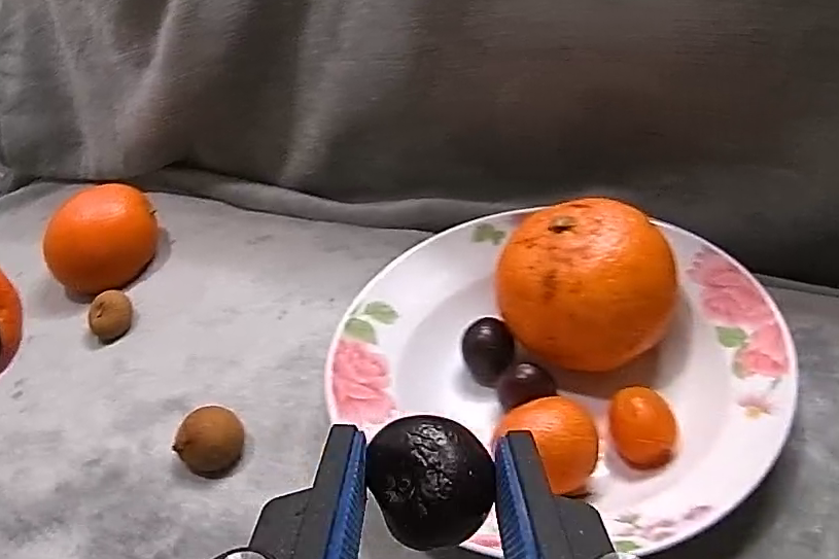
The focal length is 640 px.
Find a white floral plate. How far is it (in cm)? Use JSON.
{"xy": [725, 363], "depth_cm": 22.8}
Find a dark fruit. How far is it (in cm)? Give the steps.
Position in the image: (427, 465)
Endpoints: (380, 505), (486, 452)
Size in pixels = sqrt((486 - 380)^2 + (505 - 452)^2) = 119 px
True size: about 2.2 cm
Depth = focal length * true size / size in pixels = 640 * 2.2 / 119 = 11.8 cm
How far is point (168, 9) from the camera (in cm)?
32.7
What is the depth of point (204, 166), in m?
0.424
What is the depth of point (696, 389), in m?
0.230
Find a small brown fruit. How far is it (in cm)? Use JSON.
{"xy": [210, 438], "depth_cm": 23.5}
